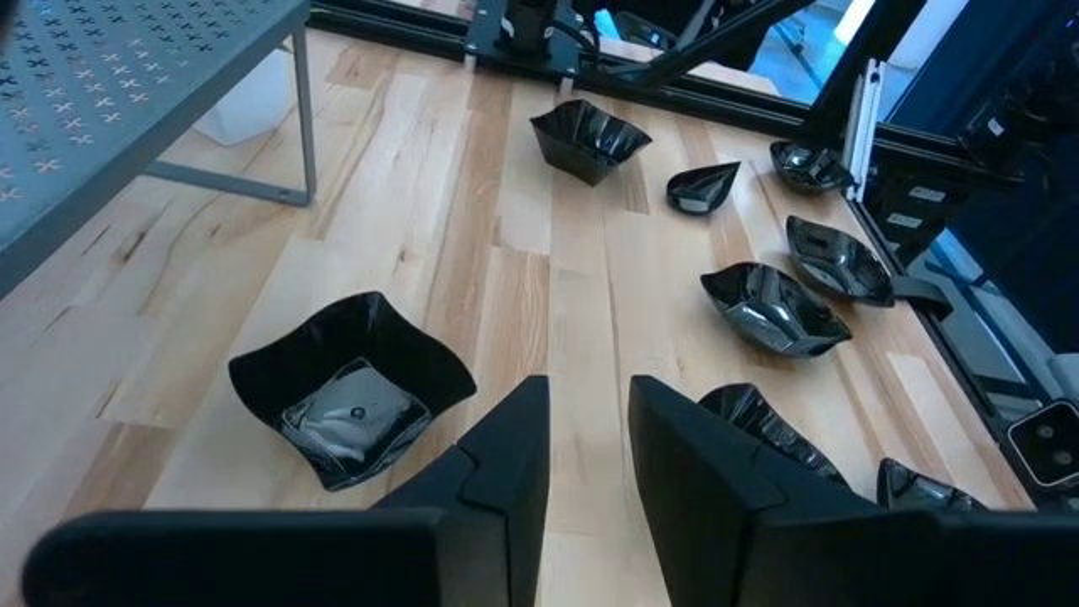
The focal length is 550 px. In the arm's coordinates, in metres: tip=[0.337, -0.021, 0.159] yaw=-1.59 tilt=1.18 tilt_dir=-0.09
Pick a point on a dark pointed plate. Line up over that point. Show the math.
Dark pointed plate: pixel (590, 140)
Where the gripper would land: below the picture
Offset right in the picture ≈ 0.055 m
Offset up in the picture ≈ 0.402 m
Picture right, in the arm's axes = (cos(yaw), sin(yaw)) = (cos(-1.59), sin(-1.59)) = (-0.019, -1.000)
Picture up, in the arm's axes = (-sin(yaw), cos(yaw)) = (1.000, -0.019)
Move = offset right × picture right + offset up × picture up = 0.055 × (-0.019, -1.000) + 0.402 × (1.000, -0.019) = (0.401, -0.063) m
Goal = tip + move = (0.337, -0.021) + (0.401, -0.063) = (0.738, -0.084) m
Length of the move = √(0.401² + (-0.063)²) = 0.406 m
Lined up before the move (within 0.02 m)? 0.406 ≥ 0.02, so no
